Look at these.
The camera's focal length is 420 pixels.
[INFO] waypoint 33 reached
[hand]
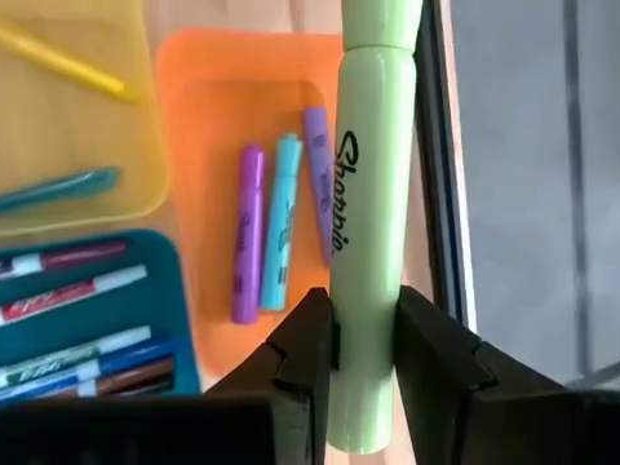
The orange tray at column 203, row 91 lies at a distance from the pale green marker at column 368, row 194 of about 22.0 centimeters.
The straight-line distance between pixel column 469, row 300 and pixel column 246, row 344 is 19.6 centimeters.
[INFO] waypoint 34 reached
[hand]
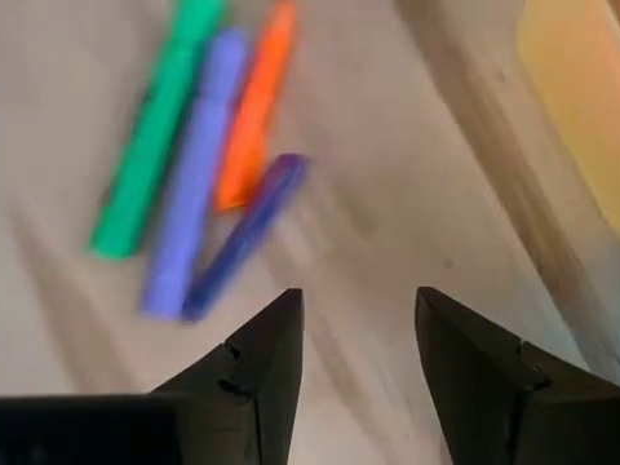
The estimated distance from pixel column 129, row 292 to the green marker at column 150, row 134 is 7.4 centimeters.
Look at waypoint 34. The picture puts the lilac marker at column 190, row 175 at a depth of 16.8 centimeters.
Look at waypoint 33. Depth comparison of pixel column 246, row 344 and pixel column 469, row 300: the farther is pixel column 469, row 300.
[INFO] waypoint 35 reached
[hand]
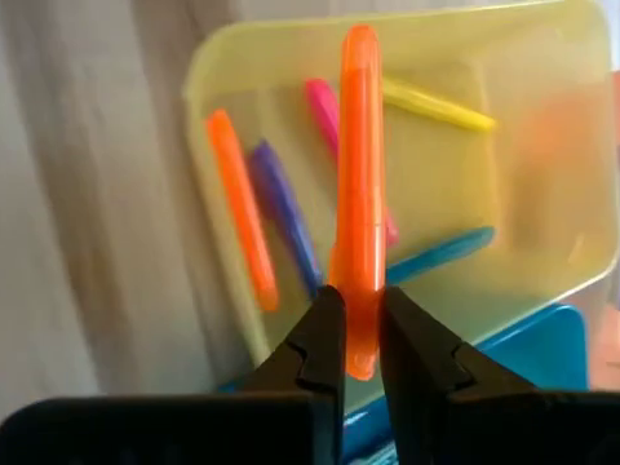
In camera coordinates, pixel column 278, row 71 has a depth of 18.7 centimeters.
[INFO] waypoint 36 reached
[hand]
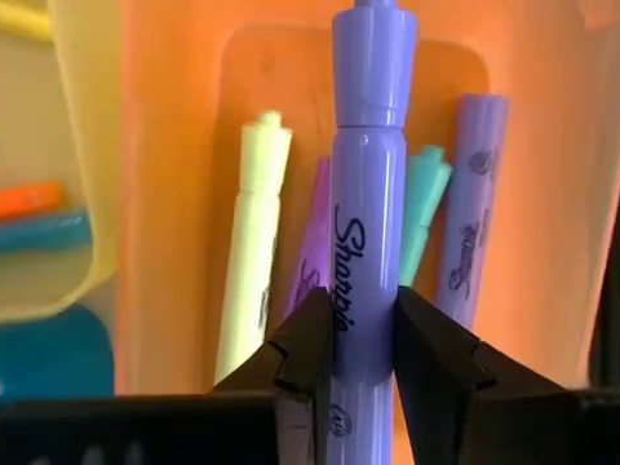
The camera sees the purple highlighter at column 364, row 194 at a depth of 8.6 centimeters.
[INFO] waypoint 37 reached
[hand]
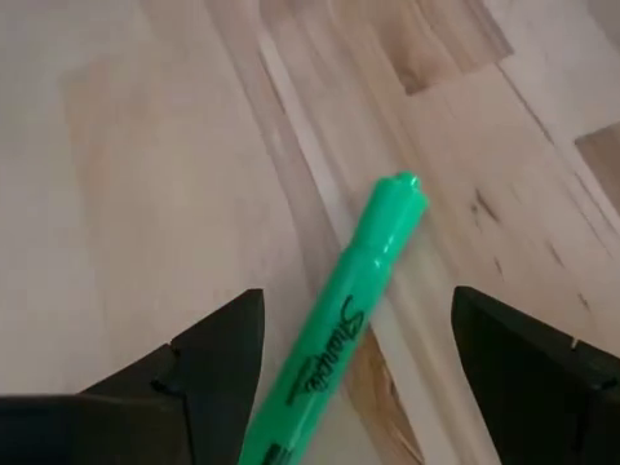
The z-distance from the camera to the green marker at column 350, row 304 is 12.0 centimeters.
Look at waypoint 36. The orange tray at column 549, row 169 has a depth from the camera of 16.7 centimeters.
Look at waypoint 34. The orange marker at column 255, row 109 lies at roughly 16.8 centimeters from the camera.
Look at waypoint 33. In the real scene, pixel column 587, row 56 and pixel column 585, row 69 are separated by 5.6 centimeters, point to point.
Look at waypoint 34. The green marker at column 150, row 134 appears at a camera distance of 16.7 centimeters.
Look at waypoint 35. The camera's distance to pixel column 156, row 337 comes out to 18.0 centimeters.
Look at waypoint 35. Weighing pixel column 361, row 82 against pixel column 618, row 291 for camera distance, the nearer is pixel column 361, row 82.
